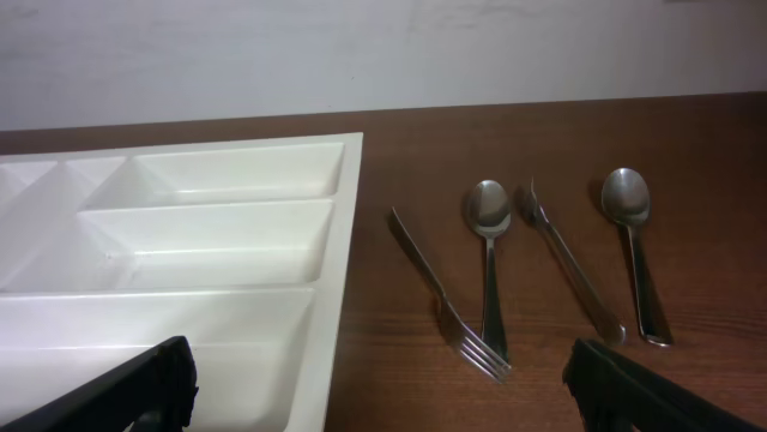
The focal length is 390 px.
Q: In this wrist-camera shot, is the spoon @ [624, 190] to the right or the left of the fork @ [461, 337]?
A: right
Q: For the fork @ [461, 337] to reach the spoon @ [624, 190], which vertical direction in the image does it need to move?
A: up
